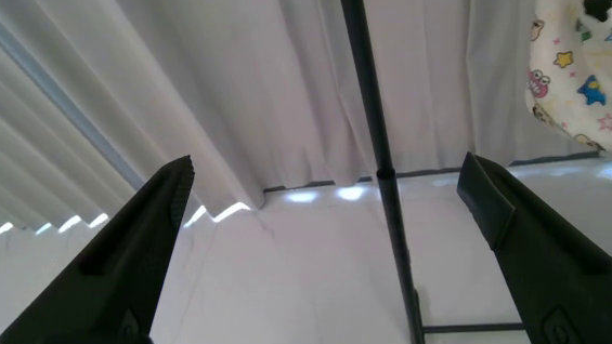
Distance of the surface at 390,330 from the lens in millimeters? Approx. 1034 millimetres
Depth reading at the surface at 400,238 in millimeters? Approx. 446 millimetres
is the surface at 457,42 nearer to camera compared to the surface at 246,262 Yes
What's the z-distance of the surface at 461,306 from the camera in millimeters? Approx. 1028 millimetres
